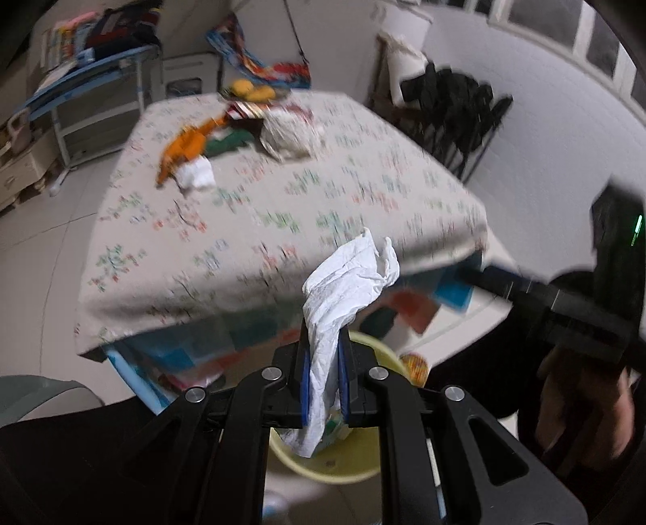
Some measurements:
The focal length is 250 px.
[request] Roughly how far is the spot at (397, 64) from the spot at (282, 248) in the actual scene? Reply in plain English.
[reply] 143.4 centimeters or so.
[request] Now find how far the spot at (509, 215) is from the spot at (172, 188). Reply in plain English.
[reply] Straight line: 133.2 centimeters.
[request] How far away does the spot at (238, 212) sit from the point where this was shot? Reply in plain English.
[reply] 21.0 centimeters, roughly.
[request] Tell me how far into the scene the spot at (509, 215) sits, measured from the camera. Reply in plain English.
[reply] Roughly 96.3 centimeters.
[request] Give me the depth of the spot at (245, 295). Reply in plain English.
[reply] Around 18.7 centimeters.
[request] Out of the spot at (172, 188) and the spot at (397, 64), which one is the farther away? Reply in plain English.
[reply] the spot at (397, 64)
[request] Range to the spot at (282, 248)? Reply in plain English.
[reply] Roughly 19.3 centimeters.
